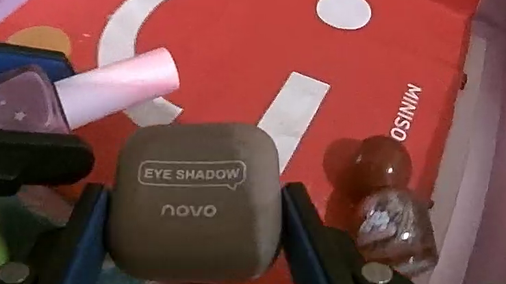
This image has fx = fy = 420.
Looking at the picture, what's the actual width of the brown eye shadow case in centimetres?
=> approx. 4.6 cm
Which object, the small brown-capped bottle or the brown eye shadow case, has more distance to the camera?
=> the small brown-capped bottle
